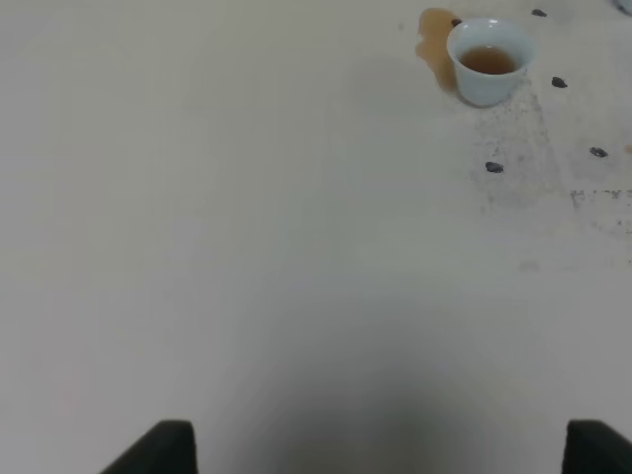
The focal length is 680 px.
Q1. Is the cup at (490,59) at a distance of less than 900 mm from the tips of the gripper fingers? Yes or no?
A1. Yes

